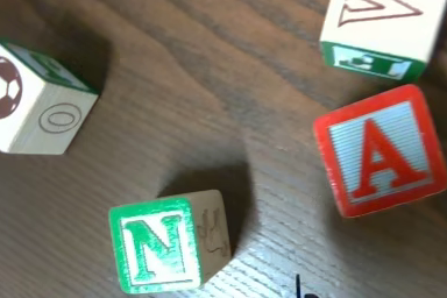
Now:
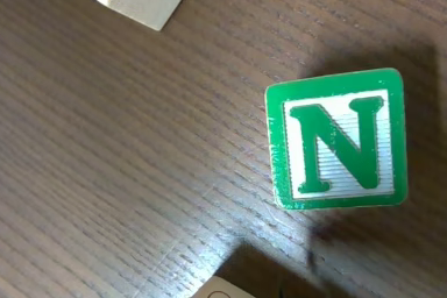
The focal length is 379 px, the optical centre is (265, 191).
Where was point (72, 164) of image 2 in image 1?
[4, 253]
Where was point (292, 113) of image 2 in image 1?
[126, 226]
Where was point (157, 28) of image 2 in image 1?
[60, 153]
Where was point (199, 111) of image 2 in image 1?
[94, 211]
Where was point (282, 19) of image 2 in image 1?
[146, 145]
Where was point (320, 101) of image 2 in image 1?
[143, 218]
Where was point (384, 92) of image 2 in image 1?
[181, 212]
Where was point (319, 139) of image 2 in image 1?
[144, 244]
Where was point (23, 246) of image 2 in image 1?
out of view
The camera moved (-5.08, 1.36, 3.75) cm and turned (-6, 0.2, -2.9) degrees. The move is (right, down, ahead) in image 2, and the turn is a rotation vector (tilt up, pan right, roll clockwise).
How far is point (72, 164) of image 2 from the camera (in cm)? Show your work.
Match in image 1: (4, 253)
Lens distortion: small
Without the rotation = (4, 253) rotated by (6, -0.2, 2.9) degrees = (3, 200)
Shift in x = 3 - 72 = -69 px
Pixels from centre = 3 - 265 = -262 px
Depth = (focal length * move right - pixels from centre * move ahead) / shift = (379 * (-5.08) - (-262) * 3.75) / (-69) = (-1925.32 - (-982.5)) / (-69) = -942.82 / (-69) = 13.7 cm
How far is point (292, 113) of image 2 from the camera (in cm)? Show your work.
Match in image 1: (126, 226)
Lens distortion: small
Without the rotation = (126, 226) rotated by (6, -0.2, 2.9) degrees = (124, 179)
Shift in x = 124 - 292 = -168 px
Pixels from centre = 124 - 265 = -141 px
Depth = (focal length * move right - pixels from centre * move ahead) / shift = (379 * (-5.08) - (-141) * 3.75) / (-168) = (-1925.32 - (-528.75)) / (-168) = -1396.57 / (-168) = 8.3 cm
